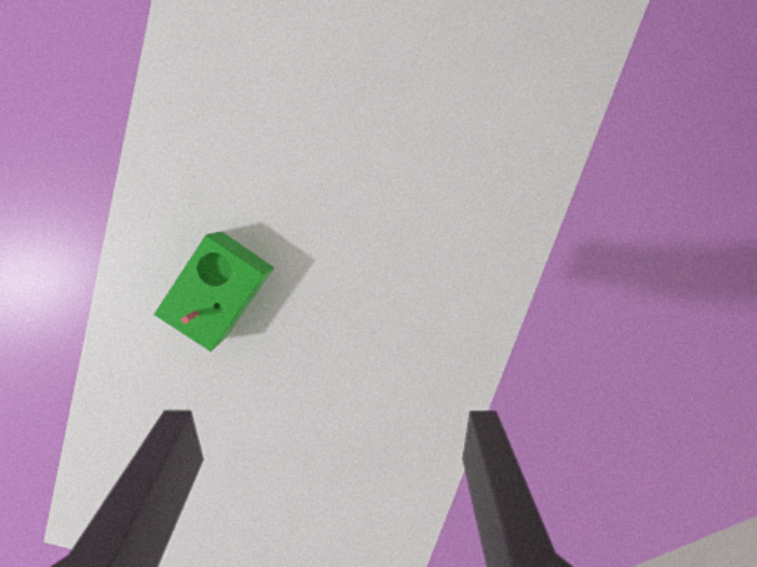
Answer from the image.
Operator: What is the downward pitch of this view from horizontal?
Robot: 79 deg
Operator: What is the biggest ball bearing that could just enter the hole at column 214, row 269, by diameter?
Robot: 2.2 cm
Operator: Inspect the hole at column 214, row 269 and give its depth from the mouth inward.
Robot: 1.0 cm
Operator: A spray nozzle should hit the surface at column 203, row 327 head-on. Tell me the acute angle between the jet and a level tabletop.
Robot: 90 deg
